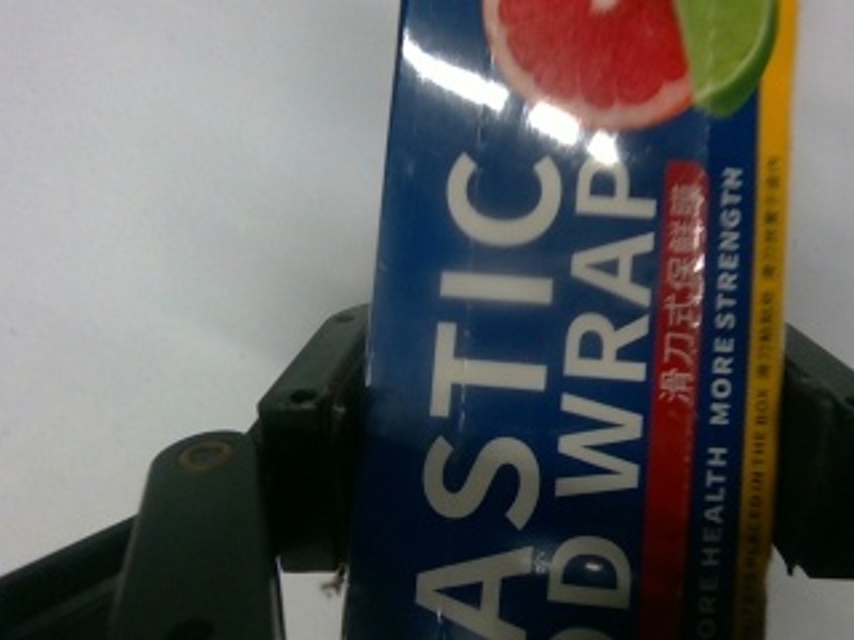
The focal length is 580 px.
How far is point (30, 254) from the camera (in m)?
0.127
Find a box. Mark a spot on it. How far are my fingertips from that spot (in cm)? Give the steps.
Where the fingertips would meet: pixel (538, 353), depth ≈ 11.2 cm
Box: pixel (561, 521), depth ≈ 6.3 cm
Forward = object depth − fingertip depth = 6.3 − 11.2 = -4.9 cm
Right of the fingertips ≈ -0.1 cm
Down from the fingertips ≈ 1.5 cm
Total distance = √(forward² + right² + down²) = √((-4.9)² + (-0.1)² + 1.5²) = 5.1 cm
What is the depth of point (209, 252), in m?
0.127
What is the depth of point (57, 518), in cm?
12.4
